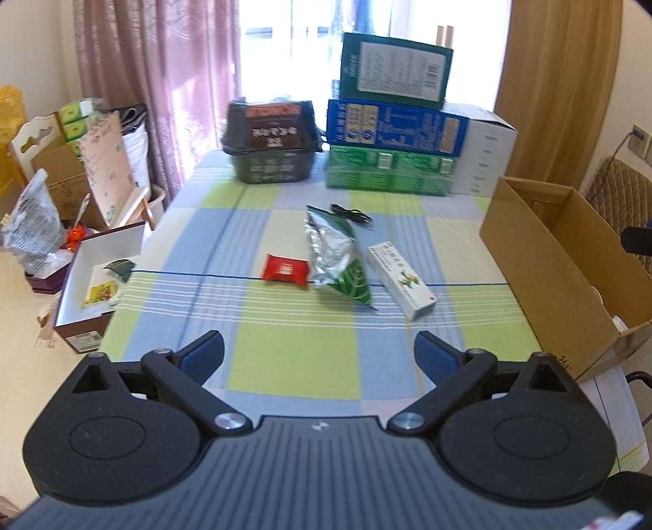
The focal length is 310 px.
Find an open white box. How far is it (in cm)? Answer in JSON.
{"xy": [98, 277], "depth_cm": 73.3}
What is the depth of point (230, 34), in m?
1.095
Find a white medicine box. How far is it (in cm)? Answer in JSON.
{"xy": [401, 279], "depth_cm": 40.2}
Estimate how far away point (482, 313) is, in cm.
39.3
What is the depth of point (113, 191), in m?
1.023
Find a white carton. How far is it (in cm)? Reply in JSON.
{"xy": [485, 159], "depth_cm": 56.4}
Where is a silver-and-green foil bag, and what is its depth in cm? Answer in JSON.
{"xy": [338, 261], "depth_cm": 40.1}
